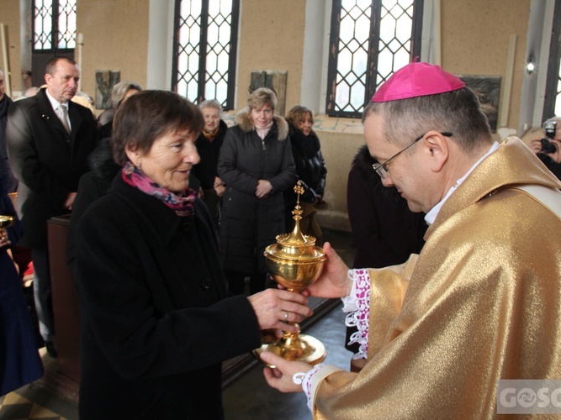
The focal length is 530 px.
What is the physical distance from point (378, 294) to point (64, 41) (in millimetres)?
11230

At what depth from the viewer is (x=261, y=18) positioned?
323 inches

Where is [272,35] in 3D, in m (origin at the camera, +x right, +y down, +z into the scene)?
(-0.12, -2.68, 8.15)

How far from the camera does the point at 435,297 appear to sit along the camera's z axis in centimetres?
119

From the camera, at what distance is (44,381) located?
327 centimetres

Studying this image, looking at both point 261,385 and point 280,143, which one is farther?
point 280,143

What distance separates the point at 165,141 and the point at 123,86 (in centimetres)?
307

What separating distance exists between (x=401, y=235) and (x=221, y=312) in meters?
1.99

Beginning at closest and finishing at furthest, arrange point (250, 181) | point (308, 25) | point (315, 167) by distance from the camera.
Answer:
point (250, 181) < point (315, 167) < point (308, 25)

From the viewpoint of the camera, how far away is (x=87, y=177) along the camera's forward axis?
2.42 meters

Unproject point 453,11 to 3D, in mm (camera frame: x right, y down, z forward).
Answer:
(2216, -2544, 6725)

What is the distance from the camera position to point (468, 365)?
1.13 meters

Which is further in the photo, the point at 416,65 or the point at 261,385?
the point at 261,385

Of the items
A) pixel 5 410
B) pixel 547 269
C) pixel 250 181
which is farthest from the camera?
pixel 250 181

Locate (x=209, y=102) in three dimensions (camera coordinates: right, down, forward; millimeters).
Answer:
(-673, -1032, 5077)

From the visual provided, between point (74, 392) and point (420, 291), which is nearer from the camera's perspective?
point (420, 291)

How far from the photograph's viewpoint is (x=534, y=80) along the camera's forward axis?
263 inches

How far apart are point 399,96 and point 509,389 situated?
2.56 feet

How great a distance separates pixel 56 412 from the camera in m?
3.03

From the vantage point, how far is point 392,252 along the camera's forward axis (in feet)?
10.9

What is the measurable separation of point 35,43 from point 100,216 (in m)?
11.9

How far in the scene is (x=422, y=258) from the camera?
1306mm

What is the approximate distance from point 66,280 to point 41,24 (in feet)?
34.2
